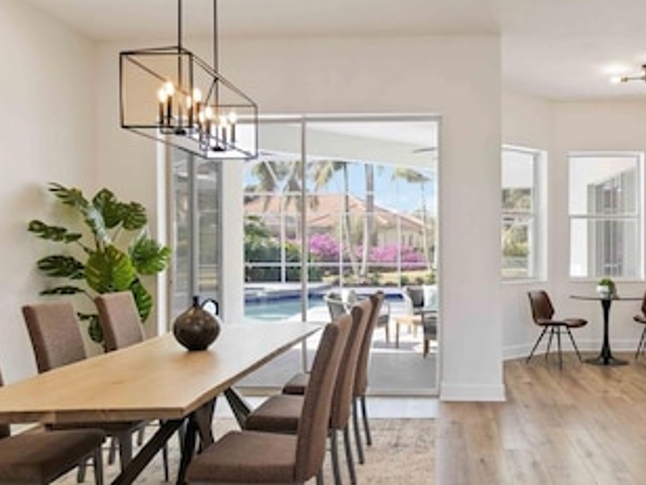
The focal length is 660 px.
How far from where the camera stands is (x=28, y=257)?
5041 millimetres

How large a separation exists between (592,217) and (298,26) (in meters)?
4.44

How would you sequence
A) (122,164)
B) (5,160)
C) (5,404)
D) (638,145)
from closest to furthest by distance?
(5,404) → (5,160) → (122,164) → (638,145)

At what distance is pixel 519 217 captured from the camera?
7.50m

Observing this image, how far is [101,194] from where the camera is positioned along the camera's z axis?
5194 mm

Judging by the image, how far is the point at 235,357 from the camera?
3134mm

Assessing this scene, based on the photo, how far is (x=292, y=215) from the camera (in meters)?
5.78

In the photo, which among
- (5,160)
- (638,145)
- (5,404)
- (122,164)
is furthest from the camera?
(638,145)

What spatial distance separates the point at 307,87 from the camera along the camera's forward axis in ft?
18.0

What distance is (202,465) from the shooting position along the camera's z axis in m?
2.49

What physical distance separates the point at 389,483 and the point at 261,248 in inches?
117

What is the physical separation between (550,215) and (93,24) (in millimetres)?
5098

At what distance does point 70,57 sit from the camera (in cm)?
558

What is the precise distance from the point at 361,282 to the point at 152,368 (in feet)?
9.75

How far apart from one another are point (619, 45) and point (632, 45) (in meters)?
0.11

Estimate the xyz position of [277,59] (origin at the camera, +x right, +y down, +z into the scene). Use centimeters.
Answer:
(-33, -148, 554)

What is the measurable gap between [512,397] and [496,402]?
0.25 metres

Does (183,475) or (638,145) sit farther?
(638,145)

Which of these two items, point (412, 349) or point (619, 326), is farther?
point (619, 326)

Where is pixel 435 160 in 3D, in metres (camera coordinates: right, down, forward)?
(0.94, -0.67, 5.34)

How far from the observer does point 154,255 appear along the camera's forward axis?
522 cm

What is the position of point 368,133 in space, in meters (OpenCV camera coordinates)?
(0.40, -0.91, 5.52)

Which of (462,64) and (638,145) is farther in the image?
(638,145)
